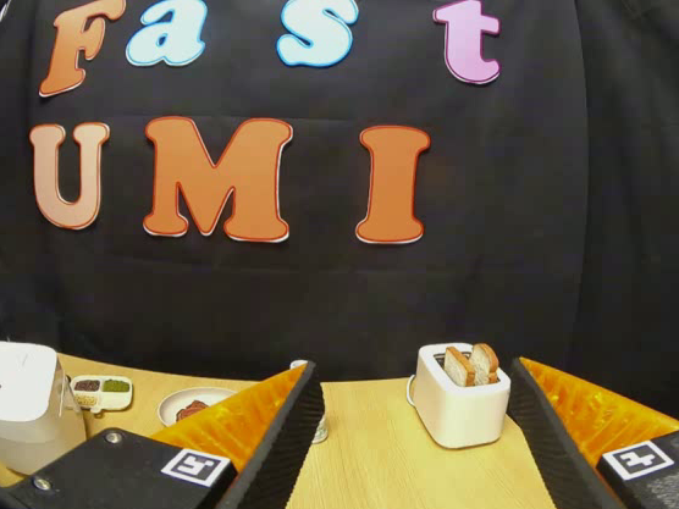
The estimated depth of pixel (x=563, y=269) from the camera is 37 inches.
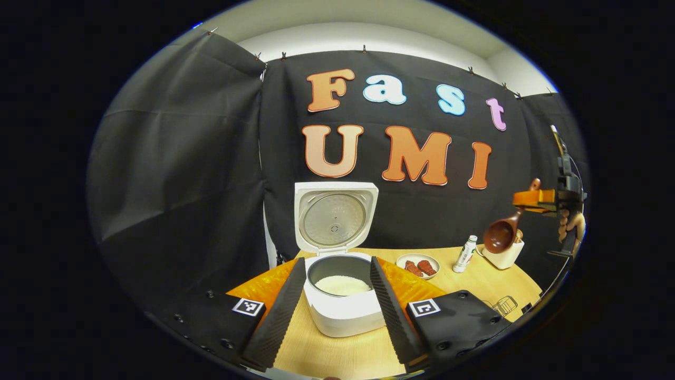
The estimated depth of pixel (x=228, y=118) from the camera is 23 inches.
